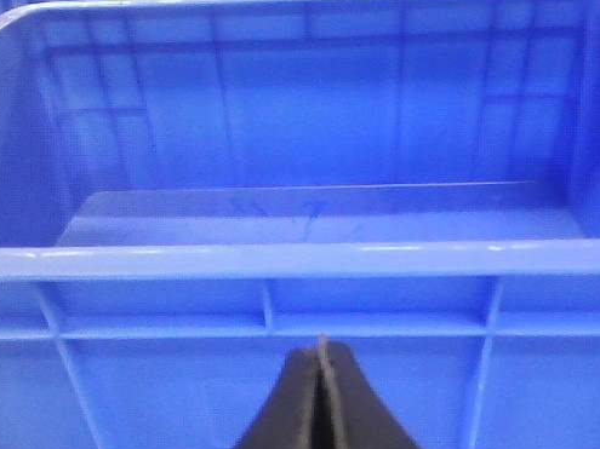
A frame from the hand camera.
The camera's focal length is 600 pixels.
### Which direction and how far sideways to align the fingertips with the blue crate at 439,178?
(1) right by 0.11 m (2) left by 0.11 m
1

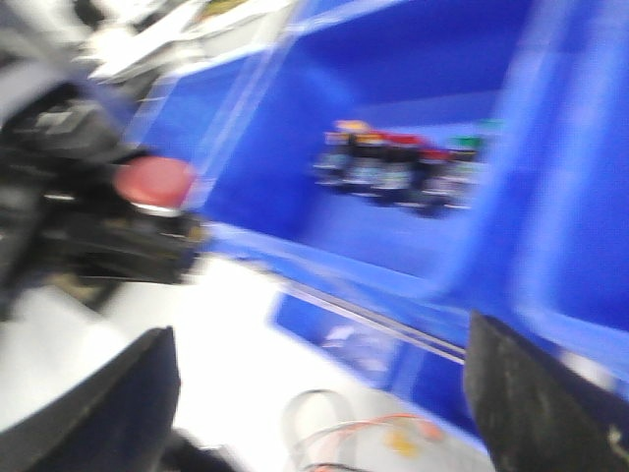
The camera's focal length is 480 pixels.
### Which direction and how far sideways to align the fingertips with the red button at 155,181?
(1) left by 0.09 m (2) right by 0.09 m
1

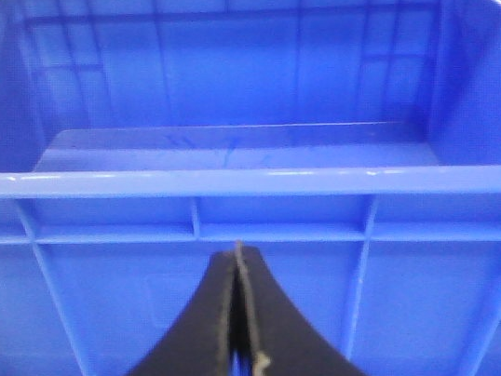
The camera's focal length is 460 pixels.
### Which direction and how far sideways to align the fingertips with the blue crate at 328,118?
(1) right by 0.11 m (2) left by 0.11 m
1

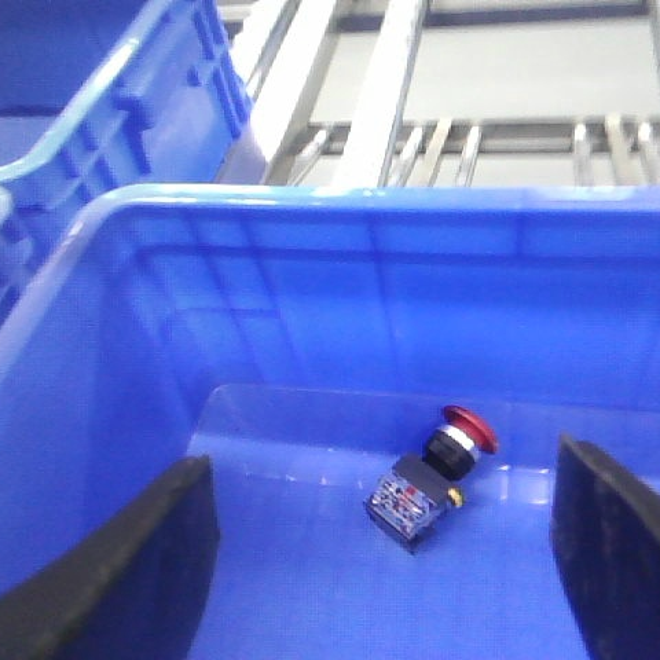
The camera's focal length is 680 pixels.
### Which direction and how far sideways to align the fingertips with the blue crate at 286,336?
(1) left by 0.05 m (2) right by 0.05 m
1

